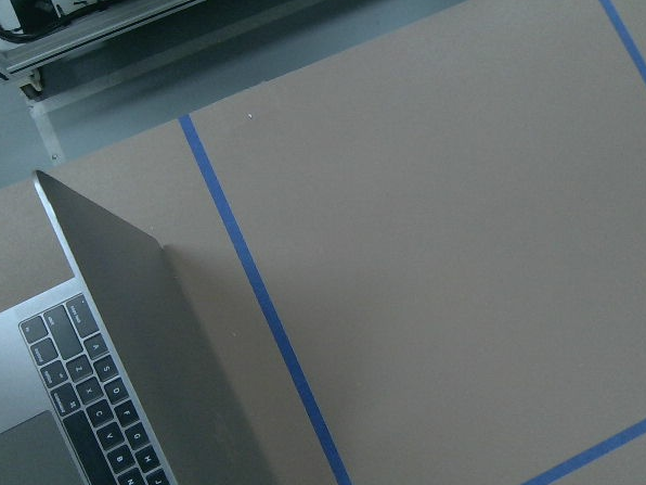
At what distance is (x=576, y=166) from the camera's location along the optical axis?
1.465 ft

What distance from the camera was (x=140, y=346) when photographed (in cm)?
26.4

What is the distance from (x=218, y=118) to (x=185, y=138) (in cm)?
3.3

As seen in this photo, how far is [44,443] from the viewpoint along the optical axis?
1.271 ft

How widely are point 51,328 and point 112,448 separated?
105 mm

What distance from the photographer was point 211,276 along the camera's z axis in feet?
1.387

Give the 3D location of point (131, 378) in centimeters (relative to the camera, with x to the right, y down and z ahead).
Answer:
(-8.9, 6.3, 23.4)

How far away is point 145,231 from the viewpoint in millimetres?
425

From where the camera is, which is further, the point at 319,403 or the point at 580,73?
the point at 580,73

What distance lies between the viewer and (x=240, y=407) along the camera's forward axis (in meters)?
0.410

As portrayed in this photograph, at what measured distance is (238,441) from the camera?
40.6 cm

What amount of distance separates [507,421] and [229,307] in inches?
9.83

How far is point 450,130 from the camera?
44.7 centimetres

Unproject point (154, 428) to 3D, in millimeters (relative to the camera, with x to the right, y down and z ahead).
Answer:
(-80, 88, 238)

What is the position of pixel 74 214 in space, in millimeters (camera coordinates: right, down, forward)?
(-121, -14, 245)

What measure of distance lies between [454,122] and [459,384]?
0.227 meters

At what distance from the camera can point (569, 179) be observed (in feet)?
1.459

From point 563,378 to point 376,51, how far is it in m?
0.326

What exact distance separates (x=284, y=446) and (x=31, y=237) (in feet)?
0.891

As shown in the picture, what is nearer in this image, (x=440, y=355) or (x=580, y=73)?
(x=440, y=355)
